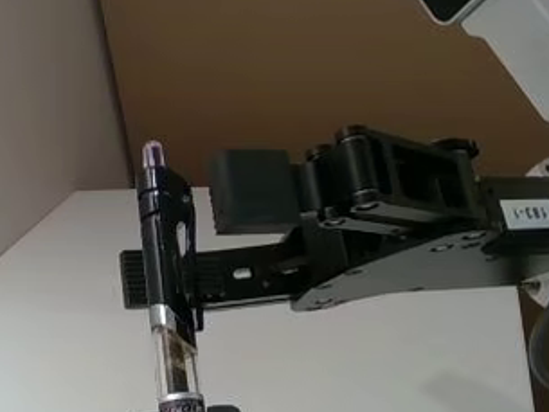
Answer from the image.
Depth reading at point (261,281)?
21.9 cm.
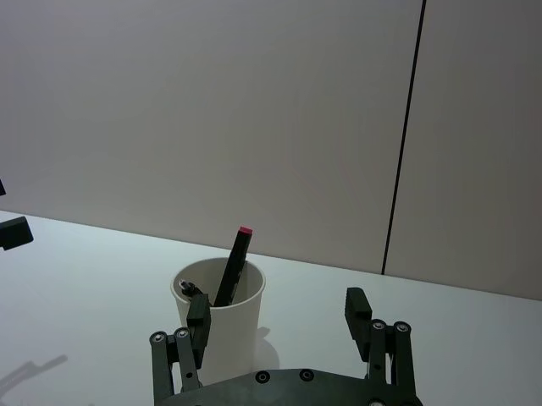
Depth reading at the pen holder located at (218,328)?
29.8 cm.
